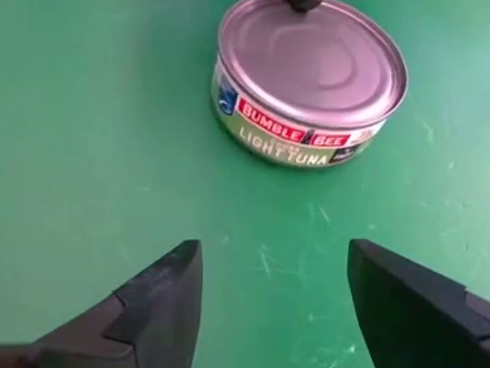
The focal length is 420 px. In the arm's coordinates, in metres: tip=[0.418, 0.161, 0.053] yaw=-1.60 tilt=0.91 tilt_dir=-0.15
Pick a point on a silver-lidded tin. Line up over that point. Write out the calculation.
Silver-lidded tin: pixel (312, 65)
Where the gripper would land: (244, 312)
Offset right in the image ≈ 0.024 m
Offset up in the image ≈ 0.100 m
Image right, in the arm's axes = (cos(yaw), sin(yaw)) = (cos(-1.60), sin(-1.60)) = (-0.029, -1.000)
Image up, in the arm's axes = (-sin(yaw), cos(yaw)) = (1.000, -0.029)
Move = offset right × image right + offset up × image up = 0.024 × (-0.029, -1.000) + 0.100 × (1.000, -0.029) = (0.099, -0.027) m
Goal = tip + move = (0.418, 0.161) + (0.099, -0.027) = (0.517, 0.134) m
Length of the move = √(0.099² + (-0.027)²) = 0.103 m
Lined up before the move (within 0.02 m)? 0.103 ≥ 0.02, so no
